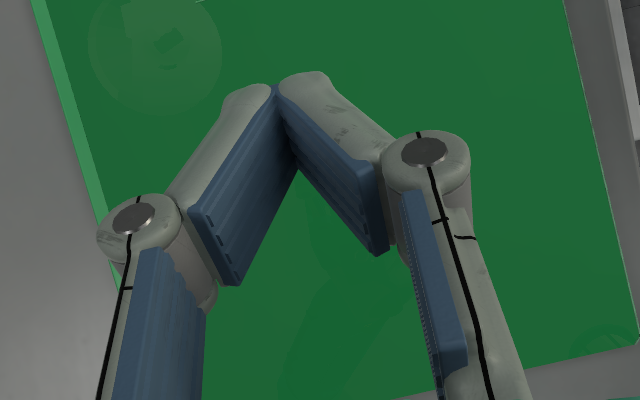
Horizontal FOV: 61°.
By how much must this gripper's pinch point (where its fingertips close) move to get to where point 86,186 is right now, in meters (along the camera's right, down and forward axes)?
(-0.099, 0.008, 0.122)

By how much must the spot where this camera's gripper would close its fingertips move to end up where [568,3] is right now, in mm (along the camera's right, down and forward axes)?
(111, -68, 102)

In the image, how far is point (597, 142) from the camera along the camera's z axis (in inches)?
9.16

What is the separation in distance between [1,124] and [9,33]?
4.1 cm

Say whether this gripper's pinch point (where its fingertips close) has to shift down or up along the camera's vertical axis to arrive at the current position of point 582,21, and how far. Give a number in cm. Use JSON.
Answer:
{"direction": "up", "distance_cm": 6.1}

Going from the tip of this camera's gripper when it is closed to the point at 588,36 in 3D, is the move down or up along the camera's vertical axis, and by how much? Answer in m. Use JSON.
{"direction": "up", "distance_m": 0.055}

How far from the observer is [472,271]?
0.260 feet

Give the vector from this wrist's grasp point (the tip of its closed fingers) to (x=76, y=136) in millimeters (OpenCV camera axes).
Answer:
(-102, -15, 120)

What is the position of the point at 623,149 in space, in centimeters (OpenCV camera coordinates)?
(12.9, -2.2, 23.2)

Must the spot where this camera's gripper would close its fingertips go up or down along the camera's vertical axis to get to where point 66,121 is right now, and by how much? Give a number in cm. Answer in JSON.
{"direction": "up", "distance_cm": 2.2}

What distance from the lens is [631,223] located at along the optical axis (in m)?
0.235

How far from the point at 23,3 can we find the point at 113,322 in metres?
0.221

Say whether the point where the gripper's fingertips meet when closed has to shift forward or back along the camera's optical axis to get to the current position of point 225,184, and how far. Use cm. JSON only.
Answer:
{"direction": "back", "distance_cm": 2.3}

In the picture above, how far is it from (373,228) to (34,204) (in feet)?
0.680

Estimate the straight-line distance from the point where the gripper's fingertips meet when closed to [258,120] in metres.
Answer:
0.013

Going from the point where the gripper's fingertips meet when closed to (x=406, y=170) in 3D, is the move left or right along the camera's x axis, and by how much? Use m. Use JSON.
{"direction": "right", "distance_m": 0.022}

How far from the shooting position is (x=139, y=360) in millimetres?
74

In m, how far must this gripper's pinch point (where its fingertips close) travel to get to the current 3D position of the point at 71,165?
0.163

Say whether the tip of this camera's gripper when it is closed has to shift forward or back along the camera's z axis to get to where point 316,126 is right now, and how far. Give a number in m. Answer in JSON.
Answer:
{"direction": "back", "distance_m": 0.019}

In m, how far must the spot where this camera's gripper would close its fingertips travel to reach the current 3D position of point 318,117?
0.019
